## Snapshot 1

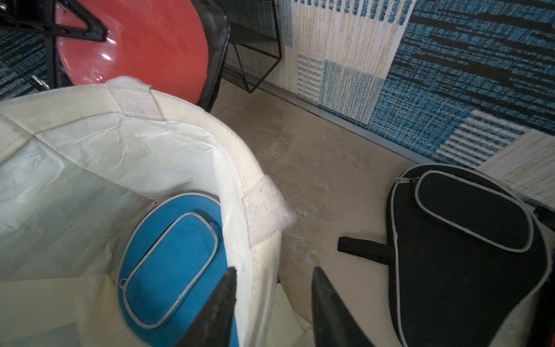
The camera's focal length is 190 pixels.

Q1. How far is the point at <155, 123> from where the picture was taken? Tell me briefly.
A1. Roughly 0.195m from the viewpoint.

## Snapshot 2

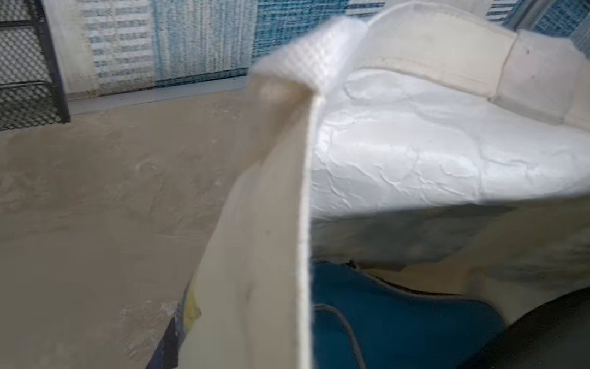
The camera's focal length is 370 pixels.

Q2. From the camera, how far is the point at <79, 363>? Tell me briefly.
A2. Somewhere near 0.268m.

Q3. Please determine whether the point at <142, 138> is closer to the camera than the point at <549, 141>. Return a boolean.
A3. false

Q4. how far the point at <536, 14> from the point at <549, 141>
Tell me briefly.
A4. Close to 0.687m.

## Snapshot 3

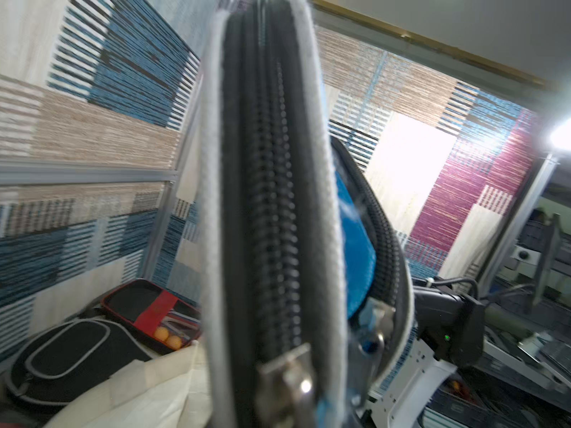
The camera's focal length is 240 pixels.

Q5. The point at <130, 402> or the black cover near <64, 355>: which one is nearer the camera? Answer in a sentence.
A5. The point at <130, 402> is closer to the camera.

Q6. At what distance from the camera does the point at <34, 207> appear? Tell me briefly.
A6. Estimated at 0.426m.

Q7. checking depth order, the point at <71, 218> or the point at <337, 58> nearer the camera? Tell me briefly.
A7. The point at <71, 218>, I think.

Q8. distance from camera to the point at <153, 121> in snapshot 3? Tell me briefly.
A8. Depth: 0.616m.

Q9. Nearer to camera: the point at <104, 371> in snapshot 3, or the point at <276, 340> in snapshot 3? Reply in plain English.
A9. The point at <276, 340> in snapshot 3, by the look of it.

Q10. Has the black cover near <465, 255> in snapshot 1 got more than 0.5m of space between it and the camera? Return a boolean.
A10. false

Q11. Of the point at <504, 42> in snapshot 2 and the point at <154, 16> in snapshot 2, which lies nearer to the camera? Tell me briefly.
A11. The point at <504, 42> in snapshot 2, I think.

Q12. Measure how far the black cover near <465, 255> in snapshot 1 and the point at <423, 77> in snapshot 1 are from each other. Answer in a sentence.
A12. It comes to 0.268m.

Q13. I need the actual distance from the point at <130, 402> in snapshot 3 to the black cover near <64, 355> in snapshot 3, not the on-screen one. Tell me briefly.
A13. Estimated: 0.352m.

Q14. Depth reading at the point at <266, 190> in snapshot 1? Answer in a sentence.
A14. I'd say 0.140m.

